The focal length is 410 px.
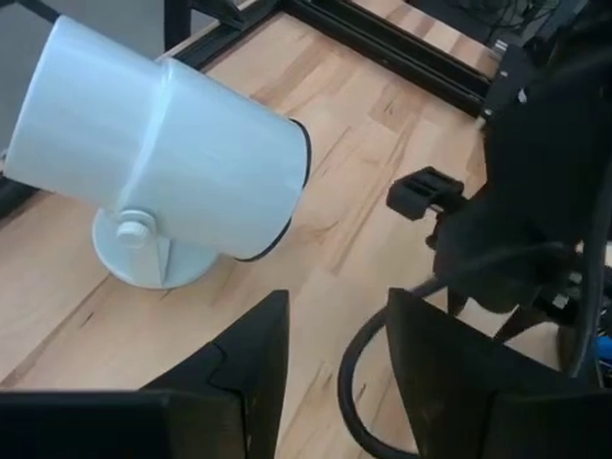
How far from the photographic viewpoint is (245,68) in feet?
1.606

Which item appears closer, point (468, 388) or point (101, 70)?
point (468, 388)

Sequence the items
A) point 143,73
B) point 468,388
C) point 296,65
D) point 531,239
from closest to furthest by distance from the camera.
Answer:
point 468,388
point 531,239
point 143,73
point 296,65

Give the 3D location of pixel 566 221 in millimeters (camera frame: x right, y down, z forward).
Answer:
(105, -3, 165)

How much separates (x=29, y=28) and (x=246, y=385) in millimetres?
2068

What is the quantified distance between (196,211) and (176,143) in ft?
0.131

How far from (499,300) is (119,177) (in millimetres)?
206

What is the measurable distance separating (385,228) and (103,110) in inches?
11.02

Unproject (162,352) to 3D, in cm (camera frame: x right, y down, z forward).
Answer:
(-10.4, 8.9, 29.7)

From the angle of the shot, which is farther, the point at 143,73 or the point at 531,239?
the point at 143,73

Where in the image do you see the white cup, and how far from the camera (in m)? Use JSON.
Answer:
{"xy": [154, 158], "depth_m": 0.214}

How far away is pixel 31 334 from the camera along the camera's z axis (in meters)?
0.283

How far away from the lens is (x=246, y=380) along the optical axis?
6.0cm

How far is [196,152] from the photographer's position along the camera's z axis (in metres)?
0.223

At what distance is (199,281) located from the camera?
33.4 centimetres

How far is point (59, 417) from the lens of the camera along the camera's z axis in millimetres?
35

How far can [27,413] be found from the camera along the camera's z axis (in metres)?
0.034

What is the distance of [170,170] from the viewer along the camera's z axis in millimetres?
219
